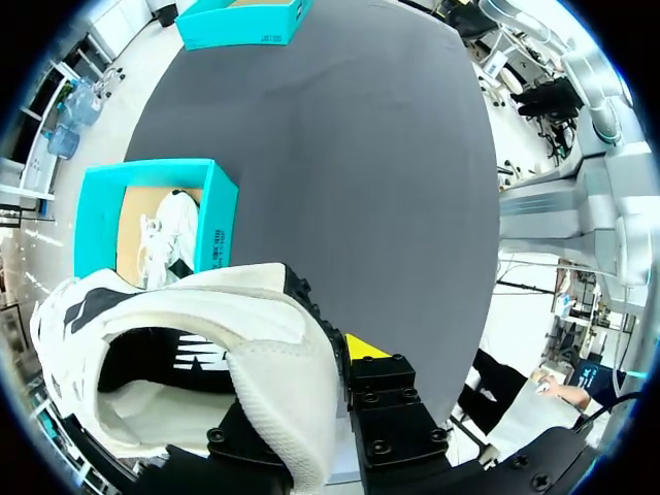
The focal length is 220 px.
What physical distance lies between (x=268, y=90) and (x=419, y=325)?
60.8 centimetres

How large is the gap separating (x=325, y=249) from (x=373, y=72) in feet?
1.496

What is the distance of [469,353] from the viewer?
479 millimetres

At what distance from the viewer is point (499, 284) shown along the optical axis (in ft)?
3.803

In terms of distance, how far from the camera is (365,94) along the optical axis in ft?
1.291

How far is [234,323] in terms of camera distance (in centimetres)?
7.5

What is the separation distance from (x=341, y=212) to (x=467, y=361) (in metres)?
0.550

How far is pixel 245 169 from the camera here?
14.10 inches

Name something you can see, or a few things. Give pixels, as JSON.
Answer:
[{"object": "shoe", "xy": [156, 341]}]

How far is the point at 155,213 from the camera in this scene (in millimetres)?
323

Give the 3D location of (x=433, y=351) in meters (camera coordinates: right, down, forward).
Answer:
(0.257, 0.241, 0.450)

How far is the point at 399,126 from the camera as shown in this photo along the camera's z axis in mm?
410

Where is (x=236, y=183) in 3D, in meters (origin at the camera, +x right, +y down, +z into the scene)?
(-0.166, -0.126, 0.357)

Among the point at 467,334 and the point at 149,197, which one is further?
the point at 467,334

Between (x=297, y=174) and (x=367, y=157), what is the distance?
0.144m

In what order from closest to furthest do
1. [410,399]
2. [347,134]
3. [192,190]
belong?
[410,399], [192,190], [347,134]

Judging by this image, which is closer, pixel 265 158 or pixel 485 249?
pixel 265 158

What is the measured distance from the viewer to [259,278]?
0.116 metres
